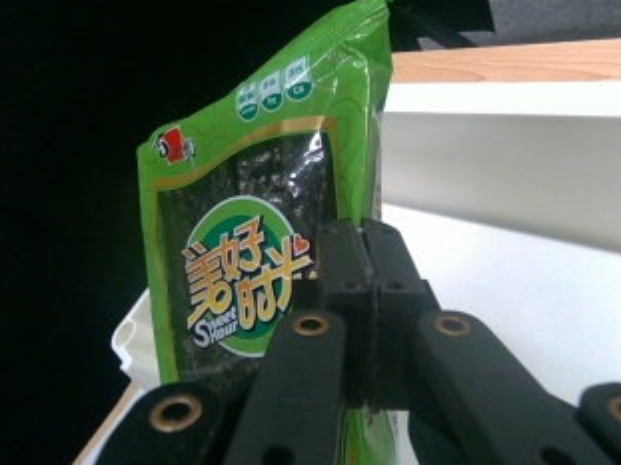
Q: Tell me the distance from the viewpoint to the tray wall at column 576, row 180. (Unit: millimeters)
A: 192
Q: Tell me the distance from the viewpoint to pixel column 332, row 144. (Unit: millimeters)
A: 124
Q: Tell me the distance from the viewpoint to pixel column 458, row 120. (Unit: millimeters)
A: 210
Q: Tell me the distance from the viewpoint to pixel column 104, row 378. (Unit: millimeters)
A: 1049
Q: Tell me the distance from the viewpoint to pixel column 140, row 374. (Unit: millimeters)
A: 242
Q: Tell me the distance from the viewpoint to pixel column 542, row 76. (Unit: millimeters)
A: 325
